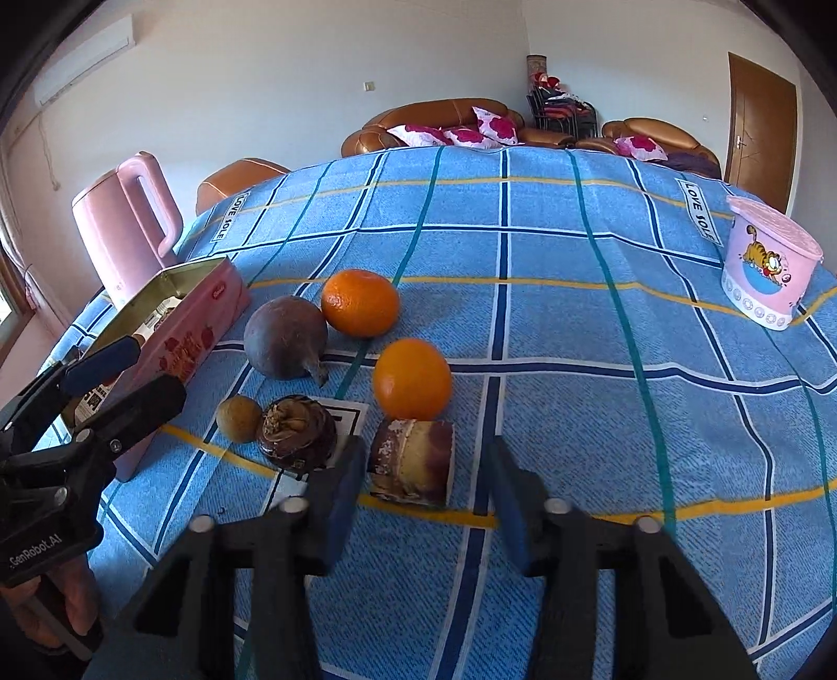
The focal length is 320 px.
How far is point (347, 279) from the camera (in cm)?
17.5
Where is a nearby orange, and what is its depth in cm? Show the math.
Pixel: (412, 378)
Opposite edges: (372, 379), (452, 379)
Span in pixels = 452 − 372 = 80 px
Physical span ≈ 3.6 cm
Depth = focal length × physical span / span in pixels = 320 × 3.6 / 80 = 14.4 cm
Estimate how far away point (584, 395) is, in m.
0.137
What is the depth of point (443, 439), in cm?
10.7
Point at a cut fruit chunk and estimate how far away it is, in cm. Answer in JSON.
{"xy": [411, 461], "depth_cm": 10.3}
